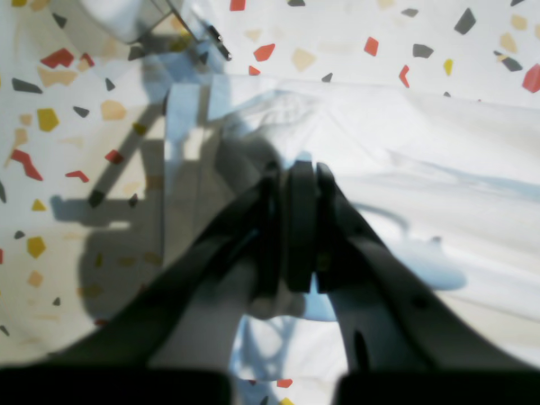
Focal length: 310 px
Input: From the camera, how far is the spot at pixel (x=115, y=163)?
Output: Roughly 18 cm
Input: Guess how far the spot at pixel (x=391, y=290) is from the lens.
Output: Roughly 6 cm
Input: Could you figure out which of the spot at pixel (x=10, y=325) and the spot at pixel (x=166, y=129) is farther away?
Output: The spot at pixel (x=10, y=325)
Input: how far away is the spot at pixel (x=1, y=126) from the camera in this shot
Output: Roughly 18 cm
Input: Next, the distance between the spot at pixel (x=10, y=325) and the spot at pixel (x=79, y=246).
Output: Roughly 7 cm
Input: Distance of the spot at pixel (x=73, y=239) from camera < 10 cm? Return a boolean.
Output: False
